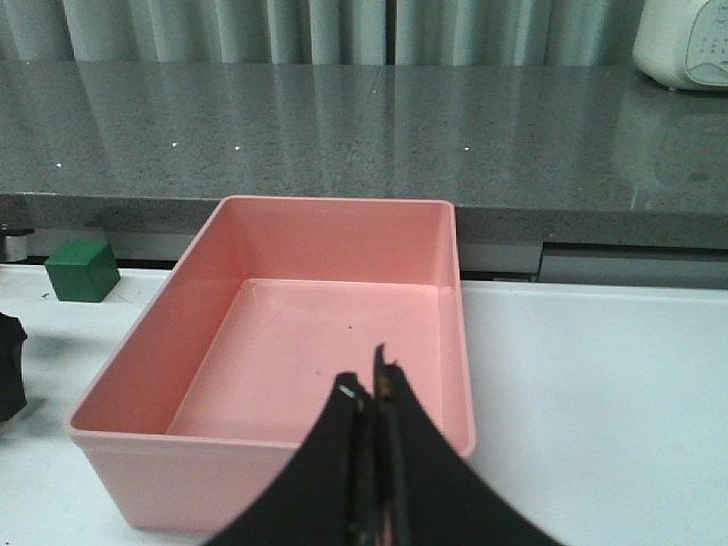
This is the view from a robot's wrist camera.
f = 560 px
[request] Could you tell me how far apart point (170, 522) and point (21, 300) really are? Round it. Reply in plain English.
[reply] Measured in 3D, the distance from point (170, 522) to point (21, 300) is 36 cm.
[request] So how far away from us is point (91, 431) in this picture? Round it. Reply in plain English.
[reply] In this image, the depth of point (91, 431) is roughly 32 cm.
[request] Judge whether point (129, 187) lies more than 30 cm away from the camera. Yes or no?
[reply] yes
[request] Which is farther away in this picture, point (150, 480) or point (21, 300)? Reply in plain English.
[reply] Between point (150, 480) and point (21, 300), the one lying at greater depth is point (21, 300).
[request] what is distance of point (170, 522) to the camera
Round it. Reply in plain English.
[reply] Along the camera's viewing axis, point (170, 522) is 37 cm out.
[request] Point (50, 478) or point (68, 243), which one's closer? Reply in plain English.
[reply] Between point (50, 478) and point (68, 243), the nearer to the camera turns out to be point (50, 478).
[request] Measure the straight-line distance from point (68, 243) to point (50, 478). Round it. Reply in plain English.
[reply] The 3D distance between point (68, 243) and point (50, 478) comes to 28 cm.
